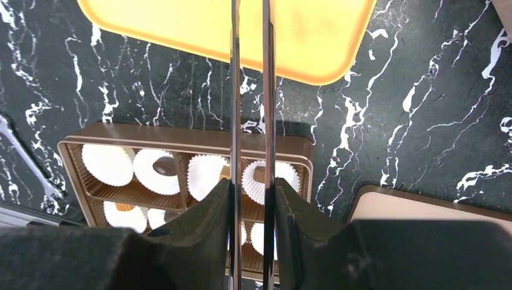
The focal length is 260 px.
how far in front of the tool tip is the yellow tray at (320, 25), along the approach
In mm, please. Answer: The yellow tray lies ahead of the gripper tips, along the gripper axis, by 178 mm.
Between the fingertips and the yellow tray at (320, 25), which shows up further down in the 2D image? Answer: In the 2D image, the fingertips appear further down.
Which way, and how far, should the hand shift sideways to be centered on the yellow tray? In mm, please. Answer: Centering the tool tip on the yellow tray calls for a sideways translation of 68 mm right.
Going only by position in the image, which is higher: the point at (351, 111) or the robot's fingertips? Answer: In the image, the point at (351, 111) appears higher than the robot's fingertips.
